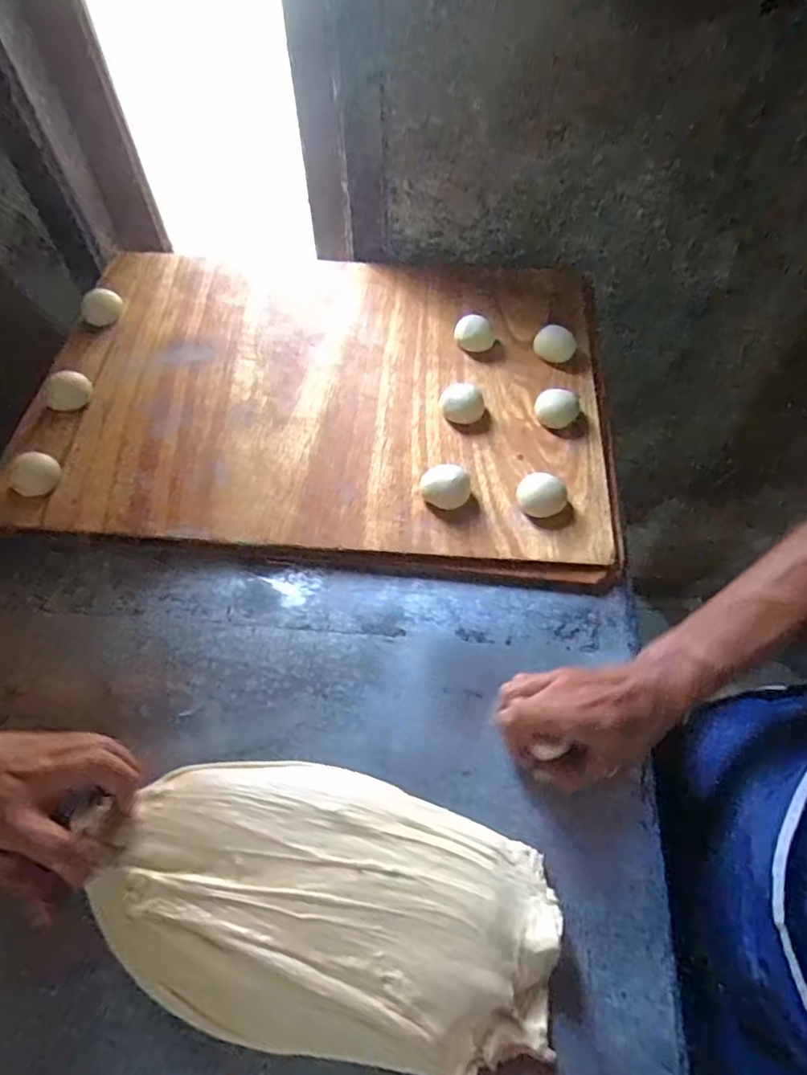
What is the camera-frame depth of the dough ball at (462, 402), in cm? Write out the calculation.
Edge pixels: (439, 404), (485, 404)
True size across the view ~ 4.7 cm
Size in the image = 485 - 439 = 46 px
Focal length ~ 580 px
Depth = focal length * true size / size in the image = 580 * 4.7 / 46 = 59.3 cm
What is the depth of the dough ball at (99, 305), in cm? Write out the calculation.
Edge pixels: (80, 308), (124, 308)
True size across the view ~ 5.2 cm
Size in the image = 124 - 80 = 44 px
Depth = focal length * true size / size in the image = 580 * 5.2 / 44 = 68.5 cm
